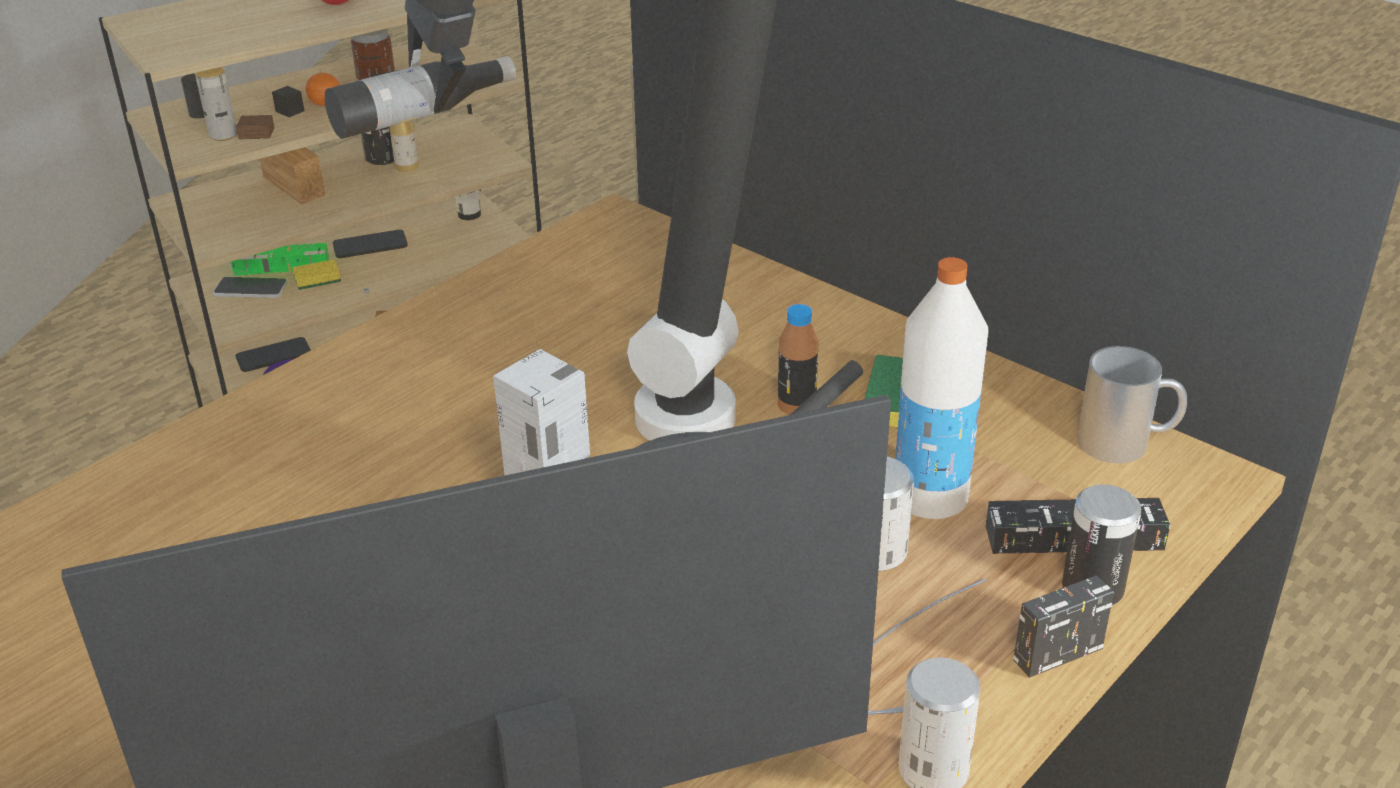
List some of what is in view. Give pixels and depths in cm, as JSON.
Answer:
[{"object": "box", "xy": [1062, 626], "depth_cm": 149.2}]

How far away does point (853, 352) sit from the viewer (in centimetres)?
199.9

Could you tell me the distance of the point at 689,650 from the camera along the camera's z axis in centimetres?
114.5

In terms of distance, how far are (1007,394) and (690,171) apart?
0.55 metres

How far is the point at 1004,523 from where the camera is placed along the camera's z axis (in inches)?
64.96

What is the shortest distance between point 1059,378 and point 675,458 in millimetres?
1112

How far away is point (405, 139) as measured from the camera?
3.09m

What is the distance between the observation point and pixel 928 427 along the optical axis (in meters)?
1.65

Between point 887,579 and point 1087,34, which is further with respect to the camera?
point 1087,34

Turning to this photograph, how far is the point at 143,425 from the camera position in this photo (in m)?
3.42

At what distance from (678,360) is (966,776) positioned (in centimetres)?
60.2

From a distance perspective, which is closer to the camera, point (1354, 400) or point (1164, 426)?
point (1164, 426)

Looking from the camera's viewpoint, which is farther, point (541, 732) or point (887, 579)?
point (887, 579)

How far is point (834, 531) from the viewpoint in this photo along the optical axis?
44.23 inches

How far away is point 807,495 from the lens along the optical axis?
1094 mm

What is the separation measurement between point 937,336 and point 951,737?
44.1cm

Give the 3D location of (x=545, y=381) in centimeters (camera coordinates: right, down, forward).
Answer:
(-16.3, -1.3, 158.4)

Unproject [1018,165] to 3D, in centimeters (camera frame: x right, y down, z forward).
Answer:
(40.6, -29.1, 191.3)
